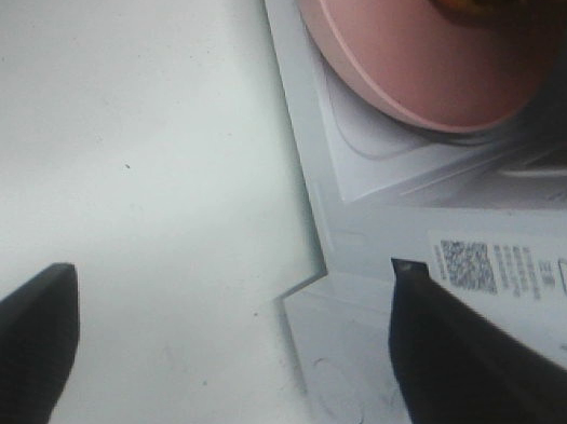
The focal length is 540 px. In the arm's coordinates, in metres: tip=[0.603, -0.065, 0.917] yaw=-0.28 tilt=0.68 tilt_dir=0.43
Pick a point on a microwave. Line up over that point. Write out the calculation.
Microwave: at (440, 330)
Going straight down, the gripper lands at: (60, 246)
Offset right in the picture ≈ 0.020 m
Offset up in the picture ≈ -0.001 m
Picture right, in the arm's axes = (cos(yaw), sin(yaw)) = (cos(-0.28), sin(-0.28)) = (0.961, -0.276)
Picture up, in the arm's axes = (-sin(yaw), cos(yaw)) = (0.276, 0.961)
Move = offset right × picture right + offset up × picture up = 0.020 × (0.961, -0.276) + (-0.001) × (0.276, 0.961) = (0.019, -0.006) m
Target = tip + move = (0.603, -0.065) + (0.019, -0.006) = (0.622, -0.071) m
Distance to move = √(0.019² + (-0.006)²) = 0.01992 m
Lined up before the move (within 0.02 m)? 0.01992 < 0.02, so yes
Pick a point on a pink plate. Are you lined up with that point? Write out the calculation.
Pink plate: at (442, 71)
Going straight down, the gripper lands at: (60, 246)
Offset right in the picture ≈ 0.176 m
Offset up in the picture ≈ 0.091 m
Picture right, in the arm's axes = (cos(yaw), sin(yaw)) = (cos(-0.28), sin(-0.28)) = (0.961, -0.276)
Picture up, in the arm's axes = (-sin(yaw), cos(yaw)) = (0.276, 0.961)
Move = offset right × picture right + offset up × picture up = 0.176 × (0.961, -0.276) + 0.091 × (0.276, 0.961) = (0.194, 0.039) m
Target = tip + move = (0.603, -0.065) + (0.194, 0.039) = (0.797, -0.026) m
Distance to move = √(0.194² + 0.039²) = 0.198 m
Lined up (within 0.02 m)? 0.198 ≥ 0.02, so no
